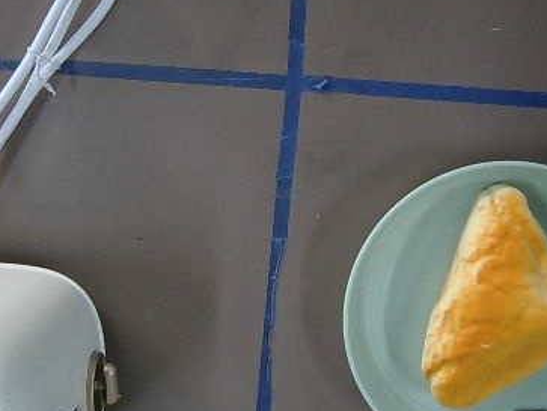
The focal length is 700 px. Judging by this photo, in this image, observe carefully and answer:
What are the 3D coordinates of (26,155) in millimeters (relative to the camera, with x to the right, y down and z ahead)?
(-162, -33, 453)

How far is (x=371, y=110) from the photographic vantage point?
453 mm

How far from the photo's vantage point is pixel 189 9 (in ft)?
1.449

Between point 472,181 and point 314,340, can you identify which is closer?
point 472,181

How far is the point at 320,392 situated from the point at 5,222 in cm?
23.9

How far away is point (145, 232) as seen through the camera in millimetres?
462

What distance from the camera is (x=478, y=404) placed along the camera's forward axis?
0.474 m

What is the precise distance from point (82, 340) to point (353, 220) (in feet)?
0.613

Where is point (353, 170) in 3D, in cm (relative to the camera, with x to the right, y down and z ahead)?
(5.2, -2.3, 45.9)

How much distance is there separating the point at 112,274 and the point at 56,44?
0.506ft

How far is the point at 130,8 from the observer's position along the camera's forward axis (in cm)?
44.1

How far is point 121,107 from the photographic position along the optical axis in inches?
17.72

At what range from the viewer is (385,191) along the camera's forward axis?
46.1cm

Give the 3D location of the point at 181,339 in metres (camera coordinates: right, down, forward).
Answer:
(-0.062, 0.090, 0.472)

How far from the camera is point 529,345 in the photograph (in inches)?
16.98

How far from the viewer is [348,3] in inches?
17.45

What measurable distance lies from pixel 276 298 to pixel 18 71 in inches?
8.67

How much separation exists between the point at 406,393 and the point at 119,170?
239 millimetres

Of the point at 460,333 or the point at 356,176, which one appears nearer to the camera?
the point at 460,333

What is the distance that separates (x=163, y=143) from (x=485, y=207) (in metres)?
0.207
